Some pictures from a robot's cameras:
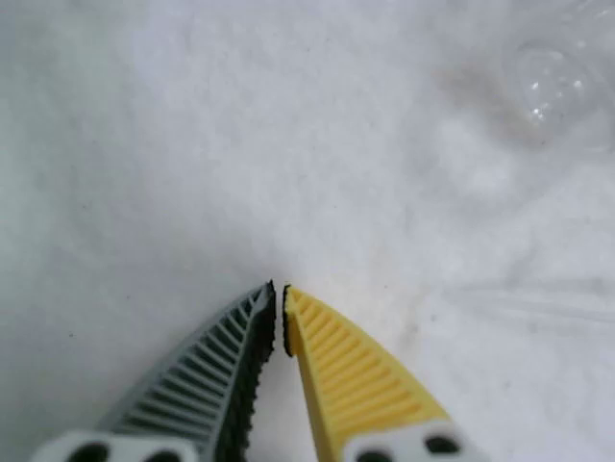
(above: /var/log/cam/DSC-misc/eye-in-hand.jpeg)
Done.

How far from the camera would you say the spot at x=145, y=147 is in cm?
The distance from the camera to the spot at x=145, y=147 is 14.1 centimetres.
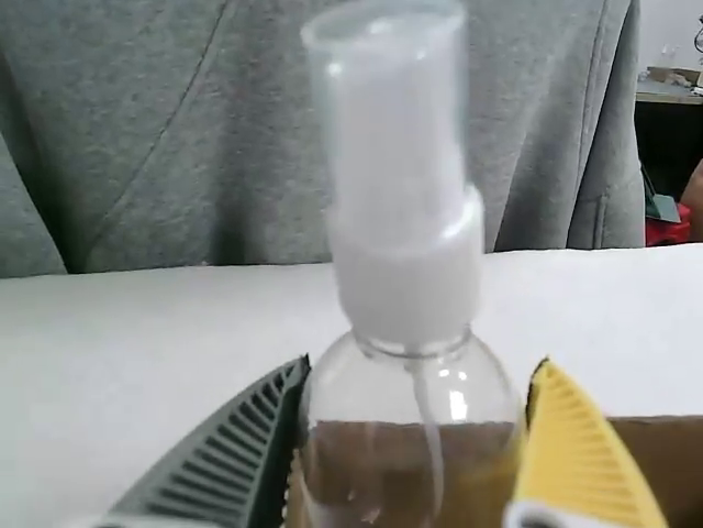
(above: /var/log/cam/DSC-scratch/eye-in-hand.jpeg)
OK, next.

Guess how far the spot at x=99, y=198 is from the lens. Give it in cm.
The camera sees the spot at x=99, y=198 at a depth of 29.7 centimetres.
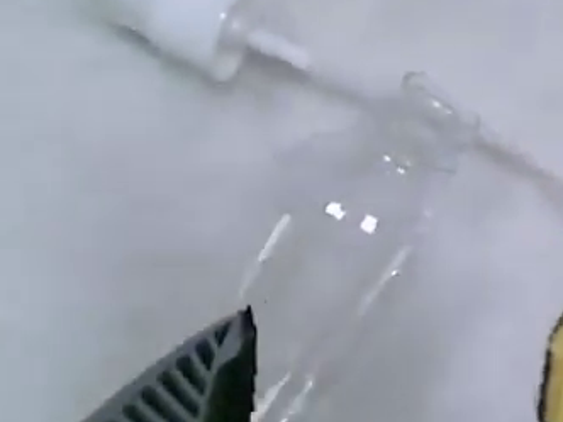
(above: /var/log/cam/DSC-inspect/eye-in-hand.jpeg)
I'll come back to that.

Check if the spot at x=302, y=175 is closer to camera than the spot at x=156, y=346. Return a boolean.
true
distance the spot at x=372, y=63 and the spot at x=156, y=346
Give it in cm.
A string stretched from the spot at x=372, y=63 to the spot at x=156, y=346 would measure 10.4 centimetres.
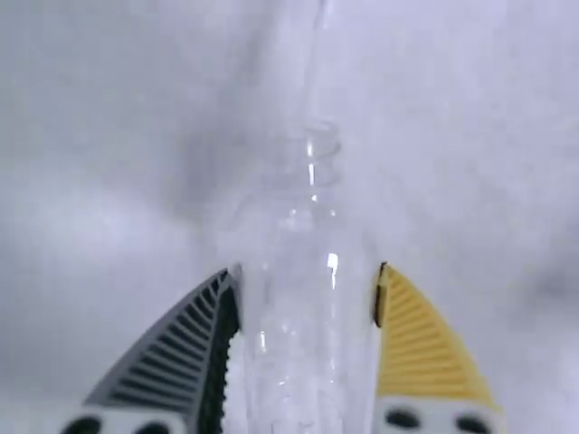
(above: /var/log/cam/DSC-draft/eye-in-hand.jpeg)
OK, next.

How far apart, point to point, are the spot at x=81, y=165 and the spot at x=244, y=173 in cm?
The direct distance between the spot at x=81, y=165 and the spot at x=244, y=173 works out to 5.3 centimetres.
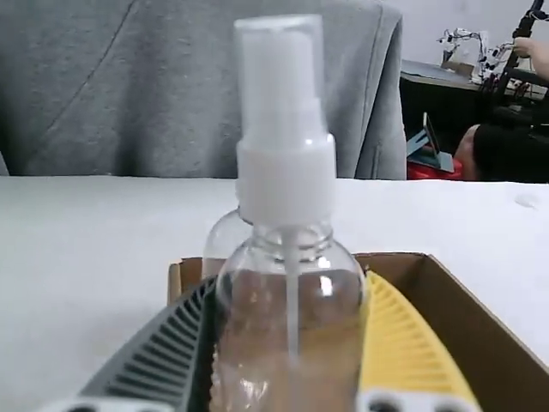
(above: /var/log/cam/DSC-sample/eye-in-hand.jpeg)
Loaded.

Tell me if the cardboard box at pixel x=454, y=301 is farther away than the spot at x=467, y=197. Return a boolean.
false
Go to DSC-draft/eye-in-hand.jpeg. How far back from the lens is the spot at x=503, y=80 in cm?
From the lens, the spot at x=503, y=80 is about 12.5 centimetres away.
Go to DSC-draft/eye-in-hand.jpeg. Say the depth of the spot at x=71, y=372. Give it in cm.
The spot at x=71, y=372 has a depth from the camera of 16.0 centimetres.
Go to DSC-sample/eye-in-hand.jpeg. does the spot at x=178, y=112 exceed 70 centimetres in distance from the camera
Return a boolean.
false
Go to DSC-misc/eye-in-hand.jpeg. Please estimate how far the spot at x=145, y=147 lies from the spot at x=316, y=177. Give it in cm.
distance from the spot at x=145, y=147 to the spot at x=316, y=177 is roughly 5.7 centimetres
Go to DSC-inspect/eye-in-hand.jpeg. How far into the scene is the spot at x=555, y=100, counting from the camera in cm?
Seen from the camera, the spot at x=555, y=100 lies at a depth of 16.2 centimetres.
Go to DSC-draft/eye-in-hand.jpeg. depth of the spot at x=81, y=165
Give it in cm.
The depth of the spot at x=81, y=165 is 13.3 centimetres.
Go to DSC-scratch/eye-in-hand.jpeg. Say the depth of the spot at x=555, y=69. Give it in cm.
The z-distance from the camera to the spot at x=555, y=69 is 33.0 centimetres.
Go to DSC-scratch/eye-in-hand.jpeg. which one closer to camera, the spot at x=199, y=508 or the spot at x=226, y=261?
Checking the spot at x=199, y=508 against the spot at x=226, y=261, the one with less depth is the spot at x=199, y=508.
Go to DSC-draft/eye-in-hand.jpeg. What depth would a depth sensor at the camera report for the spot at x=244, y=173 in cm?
The camera is separated from the spot at x=244, y=173 by 13.2 centimetres.
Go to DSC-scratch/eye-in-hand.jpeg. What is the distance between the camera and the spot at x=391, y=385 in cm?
From where the picture was taken, the spot at x=391, y=385 is about 9.9 centimetres away.
